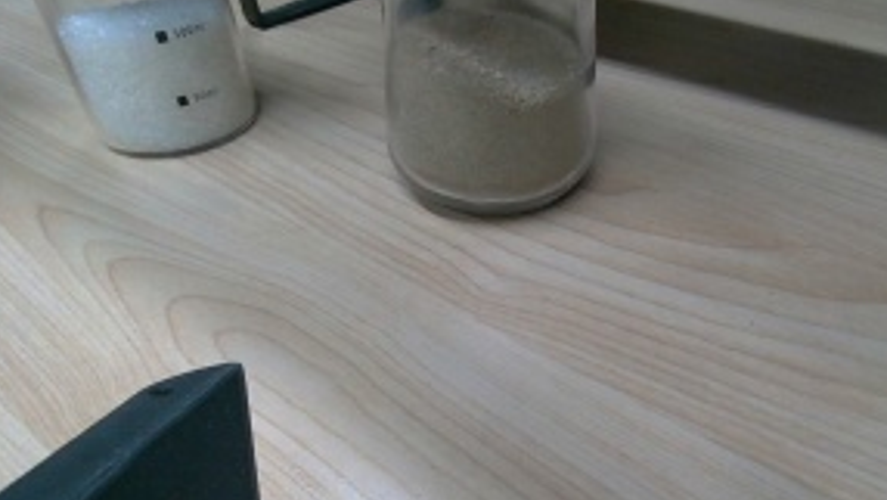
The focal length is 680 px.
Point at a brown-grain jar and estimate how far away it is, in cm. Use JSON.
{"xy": [488, 91], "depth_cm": 16.5}
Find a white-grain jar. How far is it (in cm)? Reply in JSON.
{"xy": [156, 60], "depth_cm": 19.2}
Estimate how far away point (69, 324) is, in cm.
15.6
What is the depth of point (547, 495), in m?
0.124
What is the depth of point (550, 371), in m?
0.146
